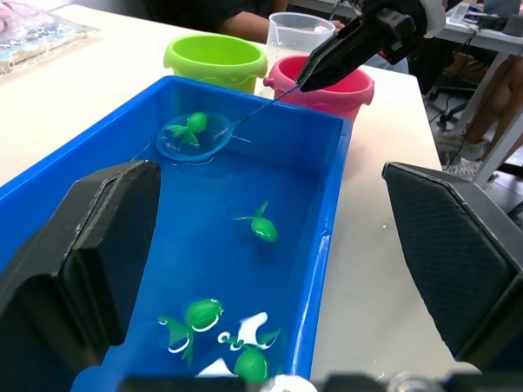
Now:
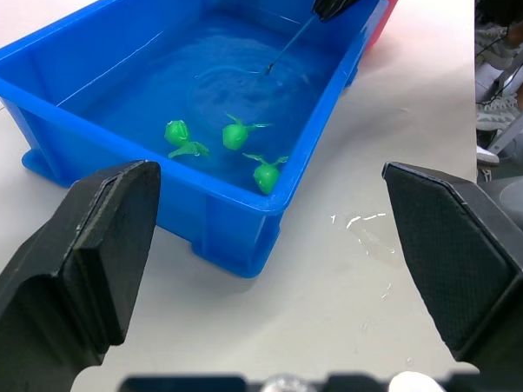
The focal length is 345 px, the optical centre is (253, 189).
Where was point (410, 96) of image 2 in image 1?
hidden
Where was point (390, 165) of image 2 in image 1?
on the gripper
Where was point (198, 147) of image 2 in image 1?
hidden
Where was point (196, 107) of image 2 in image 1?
hidden
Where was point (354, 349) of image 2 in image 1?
out of view
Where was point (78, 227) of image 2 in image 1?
on the gripper
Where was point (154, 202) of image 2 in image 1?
on the gripper
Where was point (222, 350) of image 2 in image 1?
out of view
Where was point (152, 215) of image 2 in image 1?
on the gripper
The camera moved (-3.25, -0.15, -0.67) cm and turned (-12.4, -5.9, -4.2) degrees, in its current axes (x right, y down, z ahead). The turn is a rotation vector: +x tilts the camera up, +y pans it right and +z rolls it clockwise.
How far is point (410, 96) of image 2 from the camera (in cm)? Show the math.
Same point in image 1: hidden, so can't triangulate
Estimated depth ≈ 37.6 cm
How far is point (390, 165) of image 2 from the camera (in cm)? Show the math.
Same point in image 1: it moves with the camera, so can't triangulate
Estimated depth ≈ 9.7 cm
